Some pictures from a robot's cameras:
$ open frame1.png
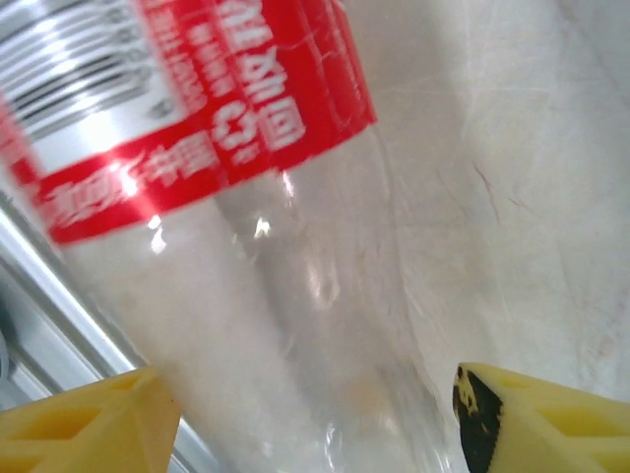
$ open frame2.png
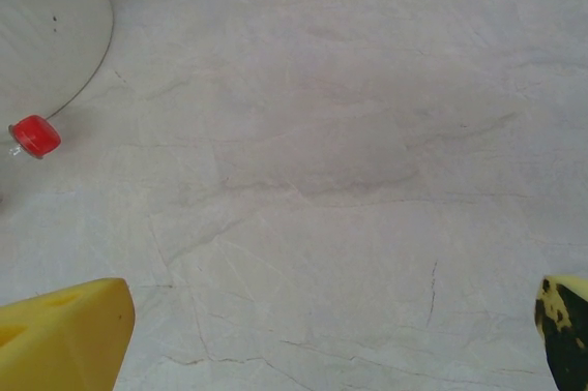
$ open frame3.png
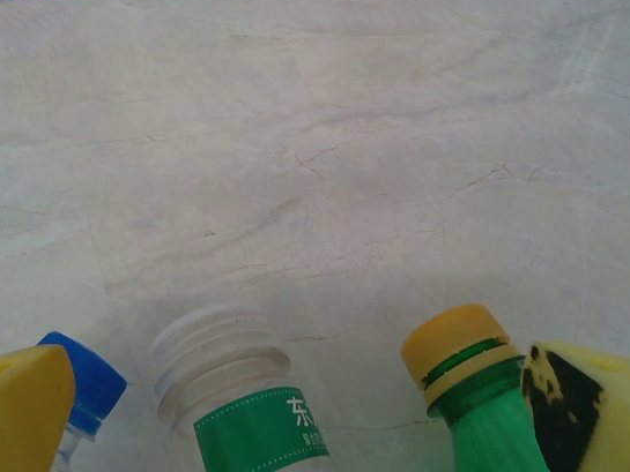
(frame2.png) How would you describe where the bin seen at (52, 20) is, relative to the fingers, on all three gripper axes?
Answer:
left 8.3in, up 0.9in and forward 9.7in
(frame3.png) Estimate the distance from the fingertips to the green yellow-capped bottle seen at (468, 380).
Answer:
2.3in
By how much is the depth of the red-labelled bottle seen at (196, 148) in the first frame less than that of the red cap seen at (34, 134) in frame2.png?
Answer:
9.6in
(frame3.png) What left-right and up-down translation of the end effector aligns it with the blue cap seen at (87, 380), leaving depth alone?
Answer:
left 2.3in and down 1.2in
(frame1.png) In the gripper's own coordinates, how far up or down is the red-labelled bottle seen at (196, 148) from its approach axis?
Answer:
up 2.3in
